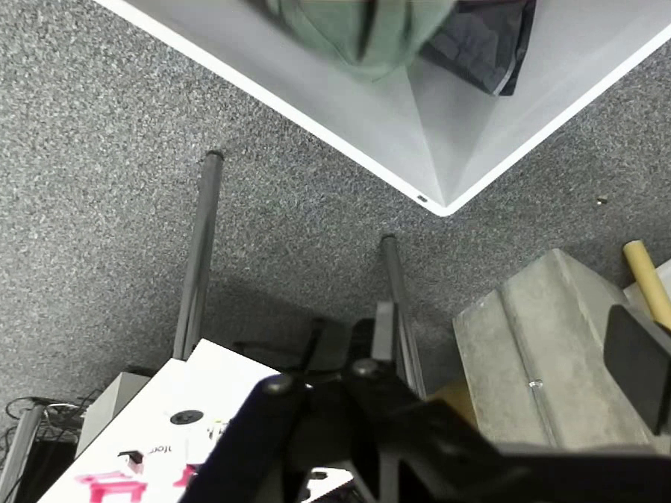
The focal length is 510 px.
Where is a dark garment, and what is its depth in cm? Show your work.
Location: (475, 47)
Edge pixels: (442, 24), (526, 51)
Span in the image = sqrt((526 - 442)^2 + (51 - 24)^2) = 88 px
Real span: about 12.7 cm
Depth = focal length * real span / span in the image = 510 * 12.7 / 88 = 73.6 cm
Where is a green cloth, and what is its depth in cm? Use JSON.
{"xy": [366, 27], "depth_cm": 70.3}
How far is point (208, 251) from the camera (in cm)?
124.0
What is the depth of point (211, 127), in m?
1.392
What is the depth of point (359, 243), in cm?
184.2
